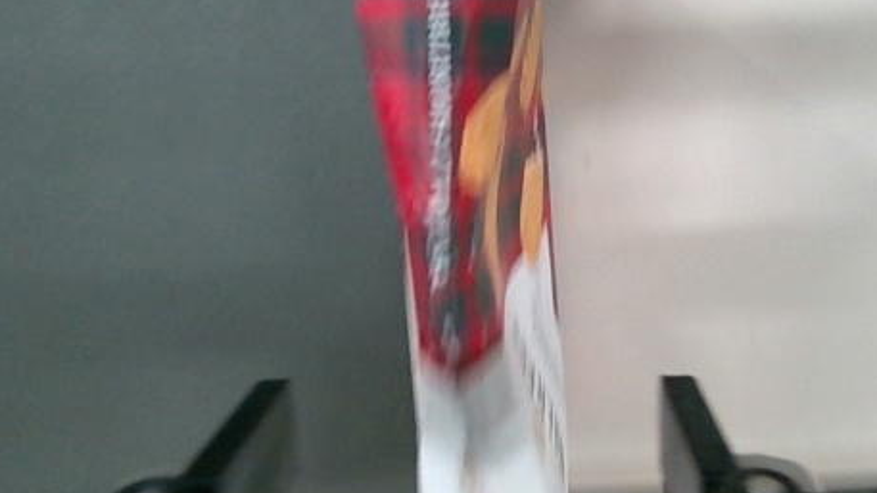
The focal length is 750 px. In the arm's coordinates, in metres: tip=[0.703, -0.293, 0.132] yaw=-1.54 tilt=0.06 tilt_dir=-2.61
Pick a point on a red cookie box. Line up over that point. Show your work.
Red cookie box: at (473, 165)
Where the gripper would land: (472, 365)
Gap right in the picture ~ 0.001 m
Gap up in the picture ~ 0.048 m
Picture right, in the arm's axes = (cos(yaw), sin(yaw)) = (cos(-1.54), sin(-1.54)) = (0.031, -1.000)
Picture up, in the arm's axes = (-sin(yaw), cos(yaw)) = (1.000, 0.031)
Move = gap right * picture right + gap up * picture up = 0.001 * (0.031, -1.000) + 0.048 * (1.000, 0.031) = (0.048, 0.000) m
Target = tip + move = (0.703, -0.293) + (0.048, 0.000) = (0.751, -0.293) m
Distance to move = sqrt(0.048**2 + 0.000**2) = 0.048 m
Lined up already (within 0.02 m)? 0.048 >= 0.02, so no
